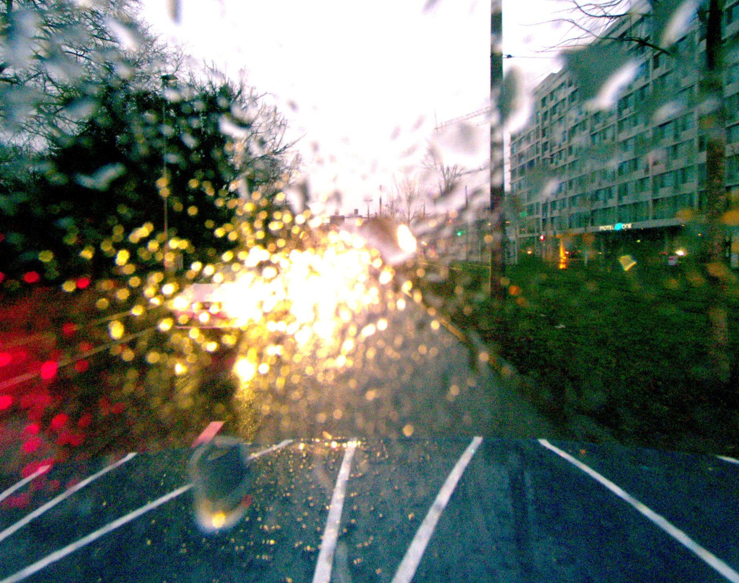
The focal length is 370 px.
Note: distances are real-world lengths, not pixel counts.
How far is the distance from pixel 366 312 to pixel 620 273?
19200 mm

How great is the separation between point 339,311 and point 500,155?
565 cm

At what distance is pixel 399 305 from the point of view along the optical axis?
11.1 m

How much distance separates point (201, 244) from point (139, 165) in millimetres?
5885

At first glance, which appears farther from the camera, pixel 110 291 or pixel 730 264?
pixel 730 264

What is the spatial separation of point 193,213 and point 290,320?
38.6 ft

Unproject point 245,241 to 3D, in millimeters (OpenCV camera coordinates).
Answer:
(-9339, -3787, 26907)

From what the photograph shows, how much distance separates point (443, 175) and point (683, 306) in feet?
25.4

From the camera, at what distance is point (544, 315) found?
28.6 ft

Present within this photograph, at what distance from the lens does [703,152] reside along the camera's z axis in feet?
123

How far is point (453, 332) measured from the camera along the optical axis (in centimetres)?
712

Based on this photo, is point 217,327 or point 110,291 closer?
point 217,327

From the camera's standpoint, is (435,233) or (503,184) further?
(435,233)

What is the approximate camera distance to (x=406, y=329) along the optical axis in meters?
7.88

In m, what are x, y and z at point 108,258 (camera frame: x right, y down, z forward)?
(-9.30, -1.20, 12.69)

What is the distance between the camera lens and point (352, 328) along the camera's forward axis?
8.10 m

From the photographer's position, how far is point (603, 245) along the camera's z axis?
5629 cm

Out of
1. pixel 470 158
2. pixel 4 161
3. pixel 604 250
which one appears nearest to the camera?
pixel 470 158

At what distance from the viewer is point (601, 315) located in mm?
8815

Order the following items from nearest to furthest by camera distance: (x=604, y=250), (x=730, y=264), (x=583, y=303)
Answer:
(x=583, y=303) → (x=730, y=264) → (x=604, y=250)

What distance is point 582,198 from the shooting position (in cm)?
2378

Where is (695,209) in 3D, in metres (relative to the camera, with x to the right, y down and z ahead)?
(33.63, -8.56, 38.92)

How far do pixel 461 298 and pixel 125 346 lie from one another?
8.94 metres
